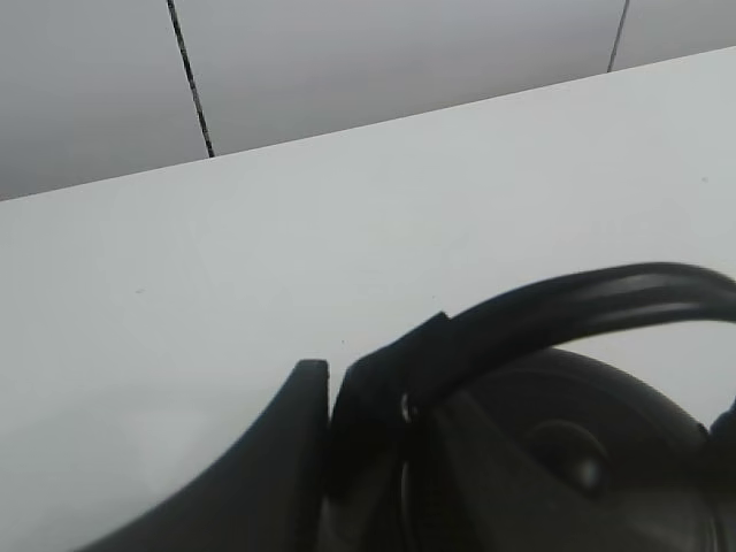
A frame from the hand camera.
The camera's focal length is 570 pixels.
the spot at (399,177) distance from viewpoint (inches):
15
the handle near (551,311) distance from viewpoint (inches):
3
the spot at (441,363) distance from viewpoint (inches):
4
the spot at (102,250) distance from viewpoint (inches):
14
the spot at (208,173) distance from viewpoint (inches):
16
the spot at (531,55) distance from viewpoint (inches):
20
